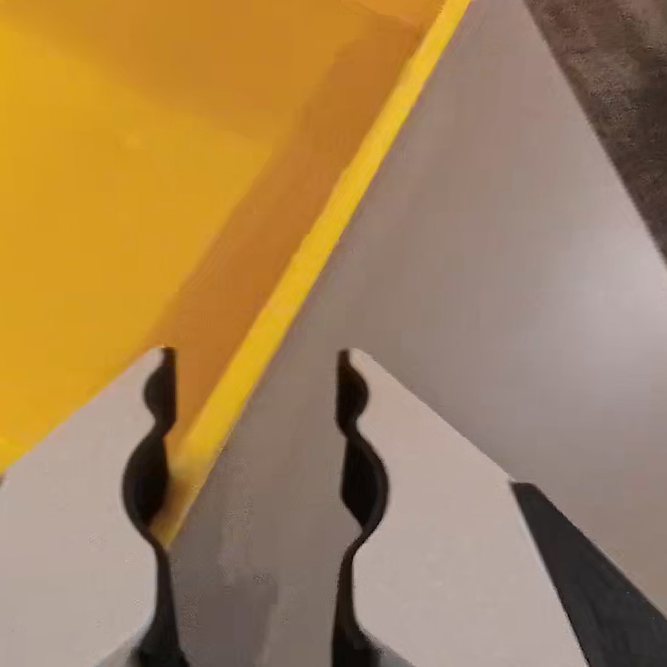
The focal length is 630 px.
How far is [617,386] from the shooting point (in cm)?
23.9

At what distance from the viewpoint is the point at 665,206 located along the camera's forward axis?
50.93 inches

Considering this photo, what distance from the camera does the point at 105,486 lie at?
0.287 feet

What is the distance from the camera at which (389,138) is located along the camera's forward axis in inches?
6.16

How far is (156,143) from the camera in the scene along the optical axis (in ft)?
0.818
